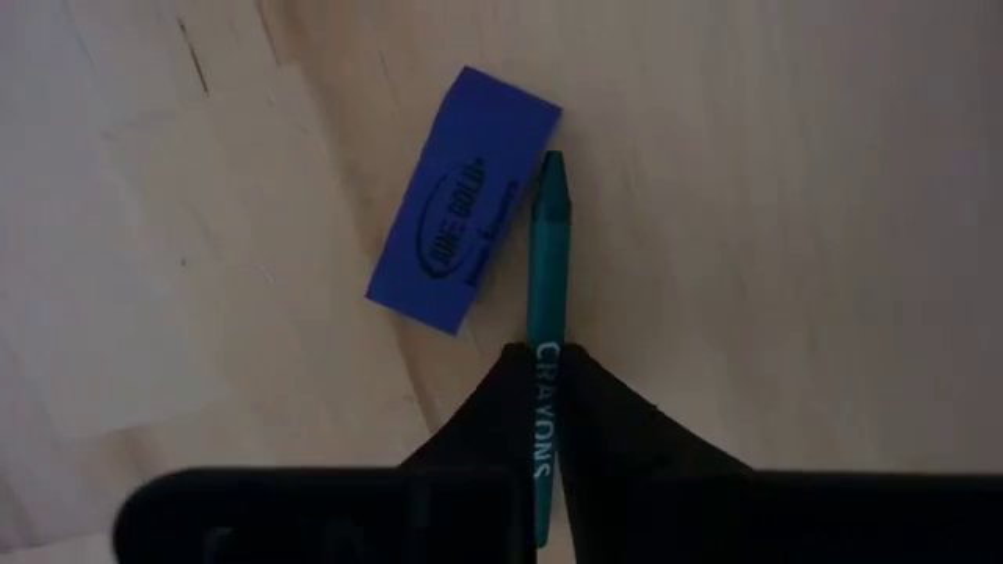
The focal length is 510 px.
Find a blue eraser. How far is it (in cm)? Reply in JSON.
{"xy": [492, 127], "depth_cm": 8.1}
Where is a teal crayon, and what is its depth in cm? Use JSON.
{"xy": [552, 202], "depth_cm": 8.4}
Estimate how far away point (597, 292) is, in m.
0.096
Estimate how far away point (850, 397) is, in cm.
9.8
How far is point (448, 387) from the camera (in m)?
0.101
